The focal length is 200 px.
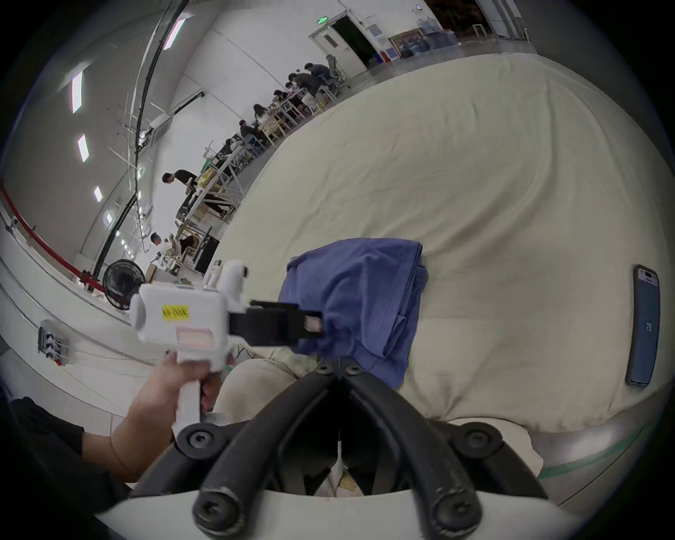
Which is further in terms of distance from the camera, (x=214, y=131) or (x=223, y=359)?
(x=214, y=131)

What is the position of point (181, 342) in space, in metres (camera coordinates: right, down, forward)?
(-0.149, 0.069, 0.146)

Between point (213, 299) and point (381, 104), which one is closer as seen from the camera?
point (213, 299)

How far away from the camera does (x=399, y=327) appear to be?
0.231m

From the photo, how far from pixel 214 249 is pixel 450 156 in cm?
210.1

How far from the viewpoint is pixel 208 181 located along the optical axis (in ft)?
3.585

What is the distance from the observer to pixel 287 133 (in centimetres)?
444.1

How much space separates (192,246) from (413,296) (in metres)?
4.488

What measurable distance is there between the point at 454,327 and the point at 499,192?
216 mm

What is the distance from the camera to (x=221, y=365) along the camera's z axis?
165 mm

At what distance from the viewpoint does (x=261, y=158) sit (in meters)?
4.905

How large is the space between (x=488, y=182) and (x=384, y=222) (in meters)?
0.198

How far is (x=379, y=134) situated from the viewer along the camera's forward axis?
19.86 inches

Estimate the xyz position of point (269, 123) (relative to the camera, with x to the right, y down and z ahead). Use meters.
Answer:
(-1.768, -3.787, 4.084)

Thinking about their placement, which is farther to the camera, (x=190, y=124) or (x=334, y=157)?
(x=190, y=124)

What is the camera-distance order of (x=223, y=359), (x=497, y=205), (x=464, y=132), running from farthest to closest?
(x=464, y=132) → (x=497, y=205) → (x=223, y=359)

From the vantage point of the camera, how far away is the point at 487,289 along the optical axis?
195 mm

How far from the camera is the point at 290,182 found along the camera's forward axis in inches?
28.59

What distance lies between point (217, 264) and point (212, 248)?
1.198 metres

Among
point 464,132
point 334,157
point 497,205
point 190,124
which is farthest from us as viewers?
point 190,124

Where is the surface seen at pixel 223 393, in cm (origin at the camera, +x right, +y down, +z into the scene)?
(-18.7, 20.2, 25.2)

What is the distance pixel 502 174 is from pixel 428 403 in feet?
1.166

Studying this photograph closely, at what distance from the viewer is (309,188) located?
595mm
